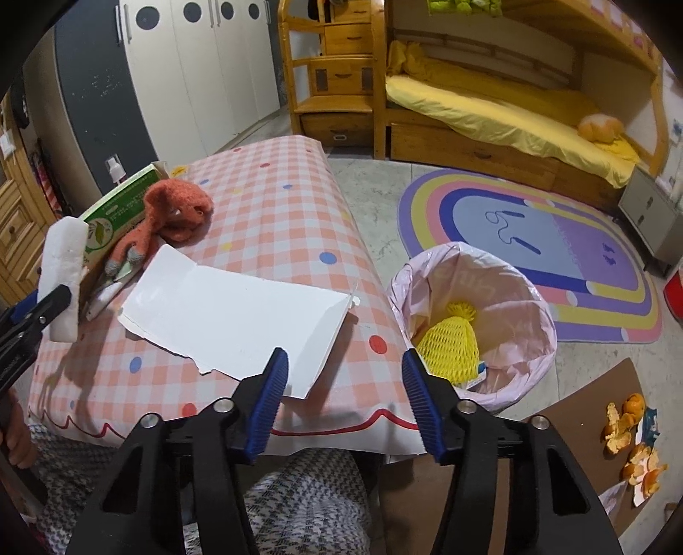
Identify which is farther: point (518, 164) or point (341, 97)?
point (341, 97)

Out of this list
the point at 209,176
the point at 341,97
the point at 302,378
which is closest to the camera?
the point at 302,378

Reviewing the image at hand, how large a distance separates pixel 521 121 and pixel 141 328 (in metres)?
1.523

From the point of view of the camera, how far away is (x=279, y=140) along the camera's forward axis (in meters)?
0.409

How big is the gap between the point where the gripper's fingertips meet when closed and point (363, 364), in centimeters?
3.3

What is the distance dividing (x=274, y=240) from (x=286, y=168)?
6.13 inches

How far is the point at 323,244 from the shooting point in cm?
22.7

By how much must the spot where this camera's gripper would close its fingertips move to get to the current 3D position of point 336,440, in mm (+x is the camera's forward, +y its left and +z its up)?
(11, 6, -54)

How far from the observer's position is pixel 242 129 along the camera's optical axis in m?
1.605

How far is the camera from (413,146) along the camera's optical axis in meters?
1.117

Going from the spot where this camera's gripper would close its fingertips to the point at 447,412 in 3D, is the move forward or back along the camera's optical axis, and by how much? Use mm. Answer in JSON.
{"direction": "back", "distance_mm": 56}

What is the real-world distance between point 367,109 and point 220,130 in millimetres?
1005

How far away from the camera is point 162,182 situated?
0.200 m

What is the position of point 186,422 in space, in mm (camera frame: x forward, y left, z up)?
(66, 51, -42)

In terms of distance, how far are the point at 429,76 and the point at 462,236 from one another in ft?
5.022

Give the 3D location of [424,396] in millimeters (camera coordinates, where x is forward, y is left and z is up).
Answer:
(83, -27, -36)

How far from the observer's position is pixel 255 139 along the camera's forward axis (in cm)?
162.6

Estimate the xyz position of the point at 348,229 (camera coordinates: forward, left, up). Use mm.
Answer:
(266, -4, 63)

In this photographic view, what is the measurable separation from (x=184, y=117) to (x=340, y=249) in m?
1.523

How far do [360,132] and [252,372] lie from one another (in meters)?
1.412

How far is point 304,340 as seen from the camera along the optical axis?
0.157 metres

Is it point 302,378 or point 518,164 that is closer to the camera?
point 302,378

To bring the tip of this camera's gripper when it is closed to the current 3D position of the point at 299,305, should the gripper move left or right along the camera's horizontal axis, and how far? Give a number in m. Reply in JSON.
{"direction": "left", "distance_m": 0.032}

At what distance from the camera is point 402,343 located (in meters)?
0.199

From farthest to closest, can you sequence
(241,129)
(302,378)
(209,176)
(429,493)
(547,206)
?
(241,129) → (547,206) → (209,176) → (429,493) → (302,378)

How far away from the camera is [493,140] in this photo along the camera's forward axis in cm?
94.7

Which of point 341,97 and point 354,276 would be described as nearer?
point 354,276
